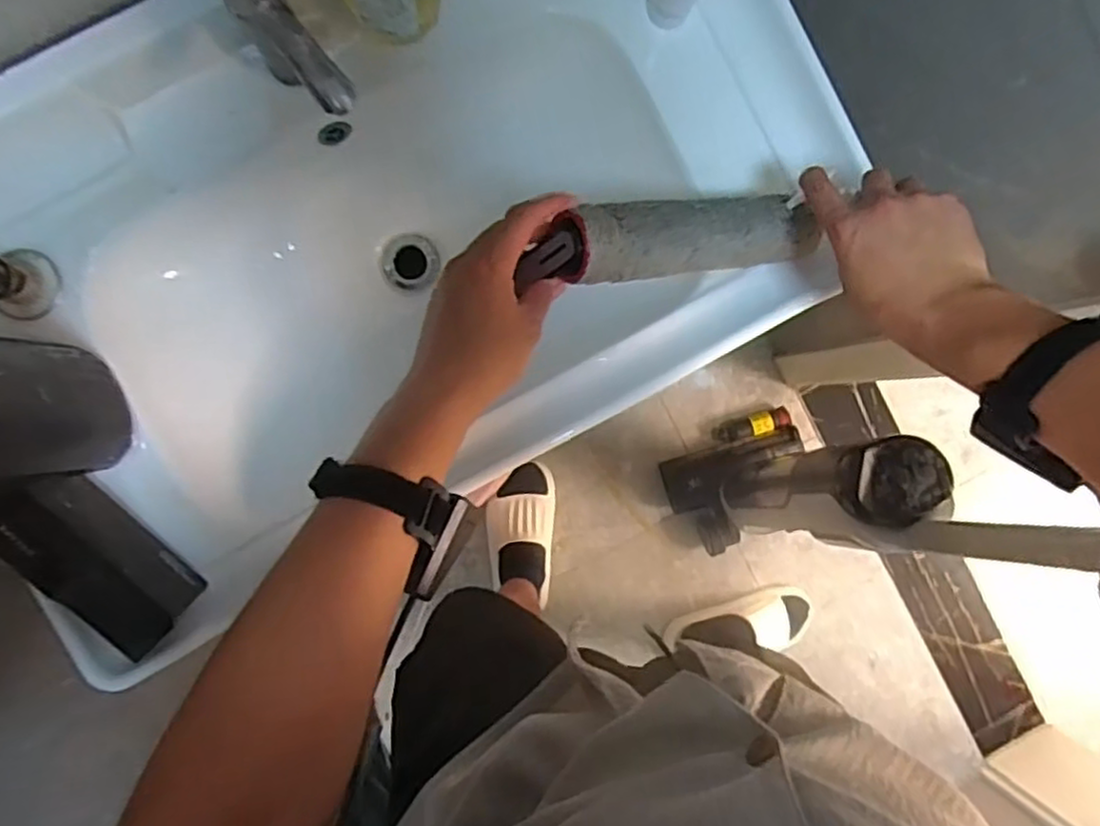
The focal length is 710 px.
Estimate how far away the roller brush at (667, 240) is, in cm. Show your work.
Edge pixels: (517, 261), (817, 222)
Actual size across the view ≈ 23.2 cm
Apparent size = √((817 - 517)² + (261 - 222)²) = 303 px
Depth = focal length × actual size / apparent size = 710 × 23.2 / 303 = 54.4 cm
